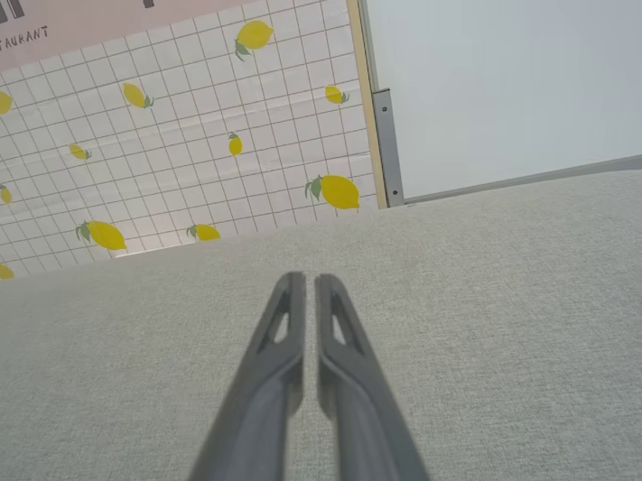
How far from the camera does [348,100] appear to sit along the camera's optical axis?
917 millimetres

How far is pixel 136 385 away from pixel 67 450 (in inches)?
2.24

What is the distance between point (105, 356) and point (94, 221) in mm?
827

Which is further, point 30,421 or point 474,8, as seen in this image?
point 474,8

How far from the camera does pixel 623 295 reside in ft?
0.972

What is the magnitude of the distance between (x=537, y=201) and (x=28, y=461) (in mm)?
469

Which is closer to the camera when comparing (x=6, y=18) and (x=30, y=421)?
(x=30, y=421)

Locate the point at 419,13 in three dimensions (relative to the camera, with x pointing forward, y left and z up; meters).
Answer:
(0.980, -0.214, 0.494)

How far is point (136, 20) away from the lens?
33.72 inches

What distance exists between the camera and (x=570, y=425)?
0.222 m

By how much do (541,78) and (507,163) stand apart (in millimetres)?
207

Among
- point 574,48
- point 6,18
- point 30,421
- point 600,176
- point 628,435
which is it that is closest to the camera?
point 628,435

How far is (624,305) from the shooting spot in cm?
28.7

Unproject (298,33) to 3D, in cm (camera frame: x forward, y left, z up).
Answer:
(86.3, 4.3, 40.1)

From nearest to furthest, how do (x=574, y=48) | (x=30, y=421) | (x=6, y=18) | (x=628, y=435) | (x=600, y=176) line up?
(x=628, y=435) < (x=30, y=421) < (x=600, y=176) < (x=6, y=18) < (x=574, y=48)

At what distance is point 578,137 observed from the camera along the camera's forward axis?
1101 mm

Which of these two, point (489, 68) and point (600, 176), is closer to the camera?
point (600, 176)

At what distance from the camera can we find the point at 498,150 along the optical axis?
1.119 meters

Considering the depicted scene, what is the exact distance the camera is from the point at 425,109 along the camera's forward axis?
42.39 inches

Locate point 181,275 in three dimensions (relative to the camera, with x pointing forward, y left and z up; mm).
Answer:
(443, 141, -36)

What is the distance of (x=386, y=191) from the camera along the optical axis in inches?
42.29

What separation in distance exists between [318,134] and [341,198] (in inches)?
6.16

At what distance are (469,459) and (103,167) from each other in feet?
3.293
